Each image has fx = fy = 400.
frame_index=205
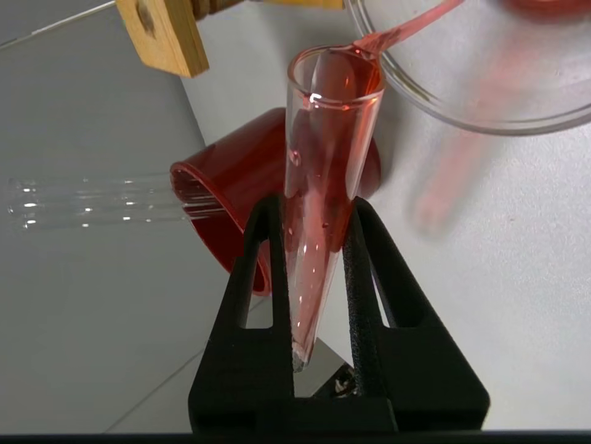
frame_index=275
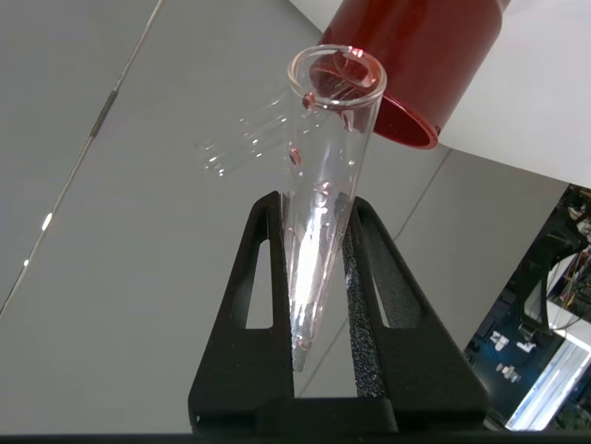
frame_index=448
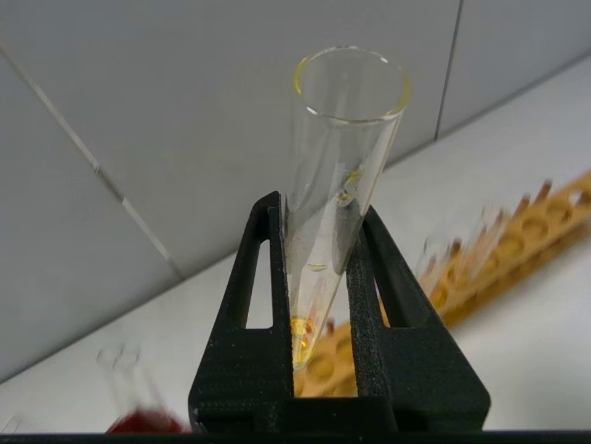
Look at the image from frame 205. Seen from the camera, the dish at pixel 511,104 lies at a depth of 0.115 m.
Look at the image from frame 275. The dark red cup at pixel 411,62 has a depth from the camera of 0.177 m.
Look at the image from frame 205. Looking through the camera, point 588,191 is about 0.145 m away.
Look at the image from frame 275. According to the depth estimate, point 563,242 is 2.191 m from the camera.
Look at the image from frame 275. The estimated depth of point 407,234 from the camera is 0.603 m.
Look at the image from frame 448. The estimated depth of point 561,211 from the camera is 0.392 m.
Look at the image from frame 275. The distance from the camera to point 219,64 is 0.367 m.
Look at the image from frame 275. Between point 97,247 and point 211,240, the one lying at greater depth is point 211,240.
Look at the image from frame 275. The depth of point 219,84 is 0.375 m.
